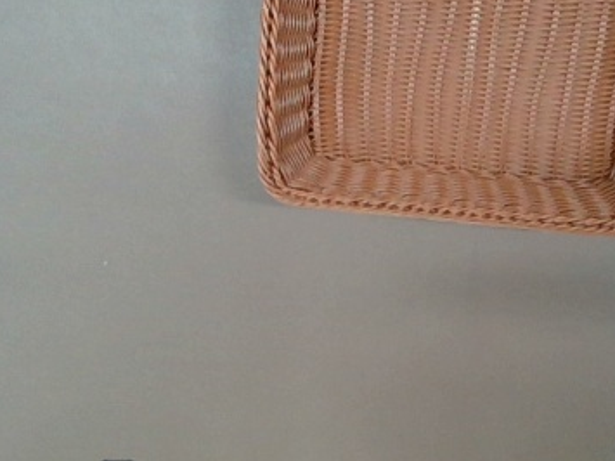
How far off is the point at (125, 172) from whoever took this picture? 642 mm
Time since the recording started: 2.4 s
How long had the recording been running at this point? 2.4 seconds
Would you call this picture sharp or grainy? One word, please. Grainy
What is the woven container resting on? A plain grey surface
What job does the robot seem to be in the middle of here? Unclear, no task is evident
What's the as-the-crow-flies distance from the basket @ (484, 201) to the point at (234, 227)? 232 mm
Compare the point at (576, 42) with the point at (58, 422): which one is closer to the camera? the point at (576, 42)
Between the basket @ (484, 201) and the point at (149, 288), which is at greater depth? the point at (149, 288)
